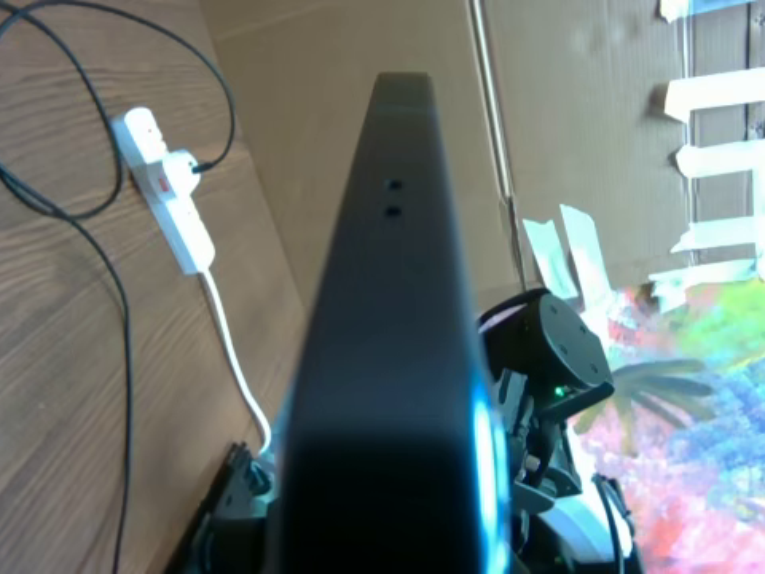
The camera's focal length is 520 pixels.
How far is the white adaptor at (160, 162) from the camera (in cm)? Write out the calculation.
Physical size ≈ 20.2 cm
Opposite edges: (132, 109), (212, 260)
Size in the image = √((212 − 132)² + (260 − 109)²) = 171 px
Distance from the camera = focal length × physical size ÷ size in the image = 520 × 20.2 ÷ 171 = 61.4 cm
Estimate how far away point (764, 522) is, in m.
1.184
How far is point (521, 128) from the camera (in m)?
0.881
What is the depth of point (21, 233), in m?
0.439
